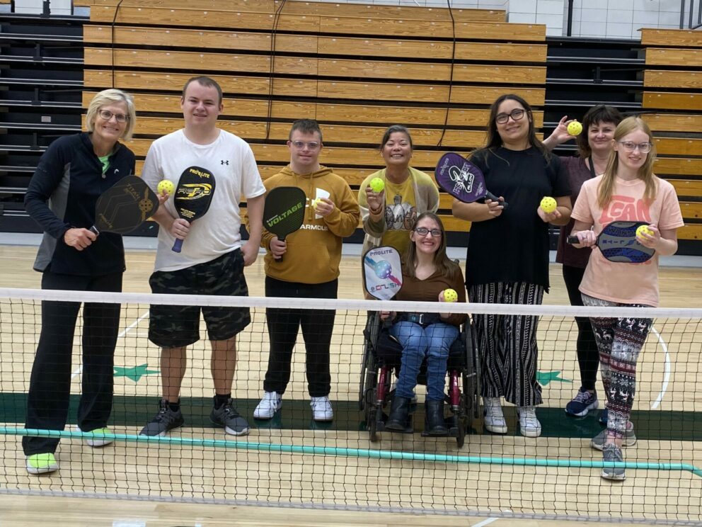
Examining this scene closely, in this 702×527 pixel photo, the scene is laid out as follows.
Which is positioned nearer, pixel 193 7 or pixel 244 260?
pixel 244 260

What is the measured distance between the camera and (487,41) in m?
11.6

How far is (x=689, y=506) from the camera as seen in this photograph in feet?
10.5

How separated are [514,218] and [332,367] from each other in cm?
209

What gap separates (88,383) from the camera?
11.8 feet

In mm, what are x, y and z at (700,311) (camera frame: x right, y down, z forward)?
(1526, 209, 3107)

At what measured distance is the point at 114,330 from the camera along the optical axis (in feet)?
11.7

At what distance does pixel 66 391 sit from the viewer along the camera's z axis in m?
3.46

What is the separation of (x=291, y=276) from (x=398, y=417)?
97cm

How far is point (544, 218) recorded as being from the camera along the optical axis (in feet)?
12.1

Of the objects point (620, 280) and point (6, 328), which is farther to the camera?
point (6, 328)

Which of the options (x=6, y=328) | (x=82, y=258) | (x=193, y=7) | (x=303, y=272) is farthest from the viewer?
(x=193, y=7)

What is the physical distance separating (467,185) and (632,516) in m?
1.74

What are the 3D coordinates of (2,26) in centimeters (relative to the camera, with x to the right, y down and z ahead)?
(-564, -383, 1151)

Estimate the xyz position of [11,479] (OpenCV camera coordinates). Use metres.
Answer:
(-1.54, 0.98, 3.23)

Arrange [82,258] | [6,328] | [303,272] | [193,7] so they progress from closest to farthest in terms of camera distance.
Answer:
[82,258]
[303,272]
[6,328]
[193,7]

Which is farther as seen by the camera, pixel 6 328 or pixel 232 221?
pixel 6 328

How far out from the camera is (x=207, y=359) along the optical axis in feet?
16.6

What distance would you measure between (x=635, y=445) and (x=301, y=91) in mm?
8933

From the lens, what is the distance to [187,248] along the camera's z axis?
11.8 feet

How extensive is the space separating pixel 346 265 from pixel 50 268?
6656 mm

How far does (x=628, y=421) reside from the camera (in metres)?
3.69

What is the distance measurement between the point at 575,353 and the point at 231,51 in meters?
8.09
